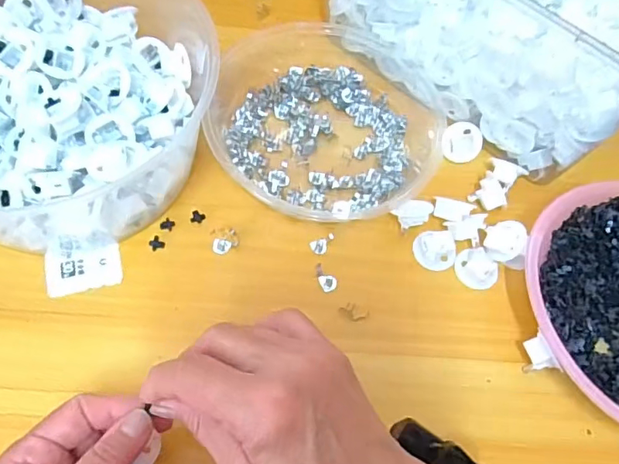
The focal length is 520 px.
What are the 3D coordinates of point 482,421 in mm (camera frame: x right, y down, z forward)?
(117, 128, 351)

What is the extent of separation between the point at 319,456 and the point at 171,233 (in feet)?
0.739

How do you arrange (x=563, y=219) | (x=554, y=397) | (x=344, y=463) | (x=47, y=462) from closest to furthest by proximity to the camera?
(x=344, y=463) → (x=47, y=462) → (x=554, y=397) → (x=563, y=219)

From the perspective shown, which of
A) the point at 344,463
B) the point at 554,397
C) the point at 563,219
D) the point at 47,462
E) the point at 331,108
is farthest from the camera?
the point at 331,108

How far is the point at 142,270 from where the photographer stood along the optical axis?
1.210 ft

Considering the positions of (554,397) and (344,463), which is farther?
(554,397)

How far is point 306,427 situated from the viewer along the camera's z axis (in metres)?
0.206

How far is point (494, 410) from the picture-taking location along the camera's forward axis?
355 mm

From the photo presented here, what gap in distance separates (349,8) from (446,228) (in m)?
0.212

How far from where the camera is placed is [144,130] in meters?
0.382

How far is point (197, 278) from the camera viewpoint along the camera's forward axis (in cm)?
37.2

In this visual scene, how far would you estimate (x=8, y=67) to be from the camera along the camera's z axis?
14.45 inches

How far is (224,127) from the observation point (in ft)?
1.389

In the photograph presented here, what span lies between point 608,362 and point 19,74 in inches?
17.99

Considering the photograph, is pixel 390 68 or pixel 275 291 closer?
pixel 275 291

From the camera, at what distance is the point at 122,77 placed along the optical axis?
0.373m

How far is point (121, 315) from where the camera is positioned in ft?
1.140

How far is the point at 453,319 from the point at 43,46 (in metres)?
0.353

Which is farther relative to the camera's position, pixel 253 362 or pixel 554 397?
pixel 554 397

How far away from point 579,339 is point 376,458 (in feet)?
0.719

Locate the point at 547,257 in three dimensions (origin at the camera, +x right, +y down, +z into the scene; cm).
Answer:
(17.8, 1.9, 38.8)

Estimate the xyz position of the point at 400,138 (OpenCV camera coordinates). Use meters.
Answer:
(0.077, -0.080, 0.442)

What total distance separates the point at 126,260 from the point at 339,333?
0.160 meters
